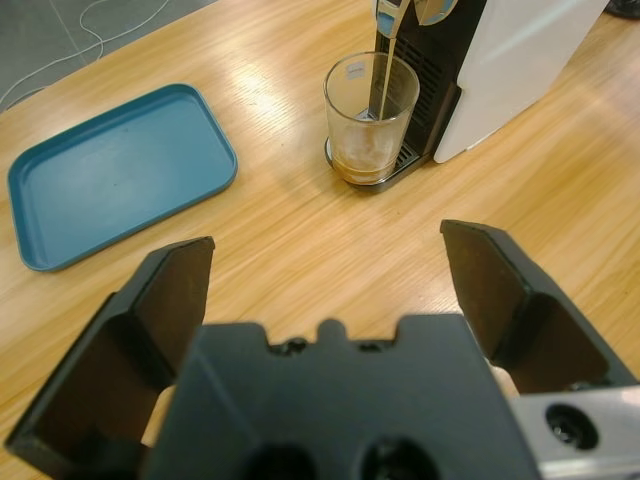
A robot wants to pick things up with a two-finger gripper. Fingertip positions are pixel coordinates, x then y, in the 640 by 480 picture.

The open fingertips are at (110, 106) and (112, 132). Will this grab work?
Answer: Yes

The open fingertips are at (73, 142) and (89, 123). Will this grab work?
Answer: No

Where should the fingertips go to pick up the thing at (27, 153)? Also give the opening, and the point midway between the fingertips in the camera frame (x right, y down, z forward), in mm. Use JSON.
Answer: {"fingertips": [[90, 113], [103, 138]], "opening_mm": 49, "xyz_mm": [-277, -161, 354]}

